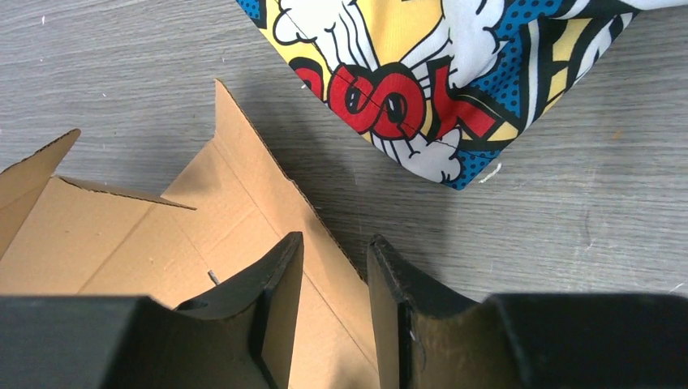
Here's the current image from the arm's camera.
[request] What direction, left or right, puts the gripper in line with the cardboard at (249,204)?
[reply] left
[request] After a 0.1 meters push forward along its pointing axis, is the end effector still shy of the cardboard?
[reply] no
